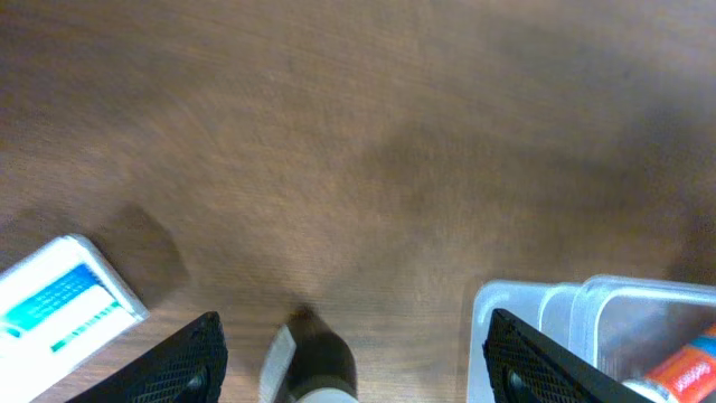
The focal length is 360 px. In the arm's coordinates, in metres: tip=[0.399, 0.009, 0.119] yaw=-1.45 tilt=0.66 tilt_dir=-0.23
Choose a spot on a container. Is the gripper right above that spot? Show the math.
Container: at (622, 320)
Where the gripper would land: (300, 290)
Offset right in the picture ~ 0.254 m
Offset up in the picture ~ -0.028 m
Picture right, in the arm's axes = (cos(yaw), sin(yaw)) = (cos(-1.45), sin(-1.45)) = (0.121, -0.993)
Picture up, in the arm's axes = (-sin(yaw), cos(yaw)) = (0.993, 0.121)
Move = offset right * picture right + offset up * picture up = 0.254 * (0.121, -0.993) + (-0.028) * (0.993, 0.121) = (0.003, -0.256) m
New position = tip + move = (0.399, 0.009) + (0.003, -0.256) = (0.402, -0.247) m
Length of the move = sqrt(0.003**2 + (-0.256)**2) = 0.256 m
Lined up (within 0.02 m)? 0.256 >= 0.02, so no
